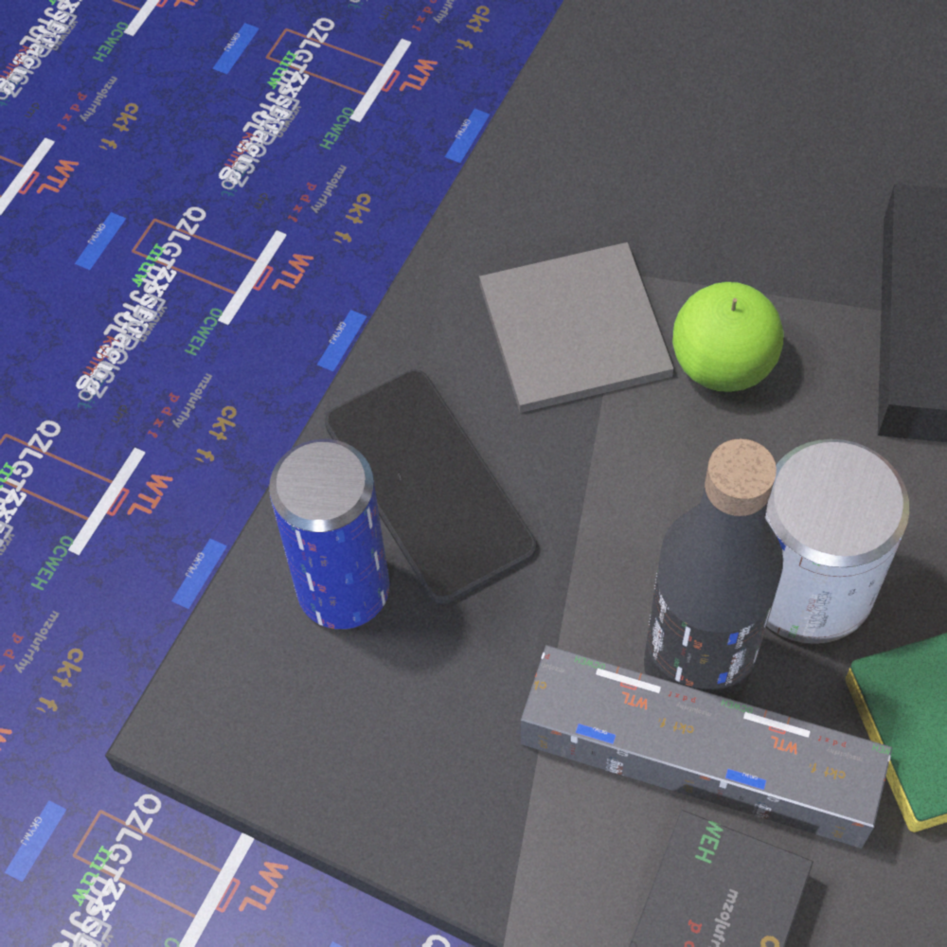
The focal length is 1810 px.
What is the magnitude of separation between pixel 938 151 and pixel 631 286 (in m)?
0.230

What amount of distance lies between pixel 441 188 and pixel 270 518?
1.235 meters

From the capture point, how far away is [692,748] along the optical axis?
945 mm

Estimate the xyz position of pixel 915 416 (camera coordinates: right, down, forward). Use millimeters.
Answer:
(256, -33, 1049)

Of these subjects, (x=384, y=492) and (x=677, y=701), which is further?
(x=384, y=492)

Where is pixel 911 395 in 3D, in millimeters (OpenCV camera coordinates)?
(252, -45, 1043)

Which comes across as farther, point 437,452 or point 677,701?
point 437,452

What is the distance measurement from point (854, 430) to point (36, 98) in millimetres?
1534

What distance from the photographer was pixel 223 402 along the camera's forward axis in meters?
2.097

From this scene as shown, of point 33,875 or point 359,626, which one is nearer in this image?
point 359,626

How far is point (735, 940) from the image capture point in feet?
2.990

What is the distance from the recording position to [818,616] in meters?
0.974

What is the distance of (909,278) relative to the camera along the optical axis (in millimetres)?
1081

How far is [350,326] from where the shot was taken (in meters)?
2.141

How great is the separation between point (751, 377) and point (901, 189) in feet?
0.540

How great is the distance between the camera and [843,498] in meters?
0.932

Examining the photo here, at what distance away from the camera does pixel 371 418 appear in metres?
1.079
